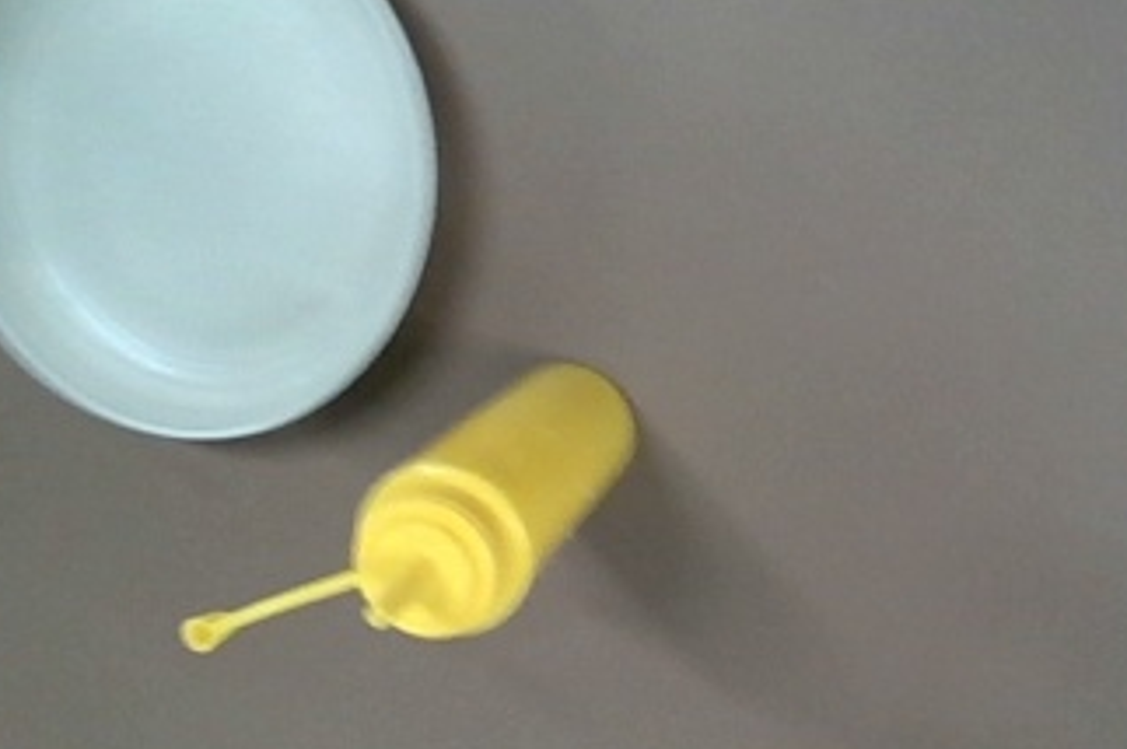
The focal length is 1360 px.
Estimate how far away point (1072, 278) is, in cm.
43.9
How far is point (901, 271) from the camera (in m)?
0.450
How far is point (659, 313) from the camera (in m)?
0.471
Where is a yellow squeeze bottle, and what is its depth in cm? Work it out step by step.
Pixel: (460, 526)
Edge pixels: (378, 484), (484, 628)
Span in the image = √((484 - 378)² + (628 - 484)²) = 179 px
Real span ≈ 4.6 cm
Distance = focal length · real span / span in the image = 1360 · 4.6 / 179 = 34.9 cm
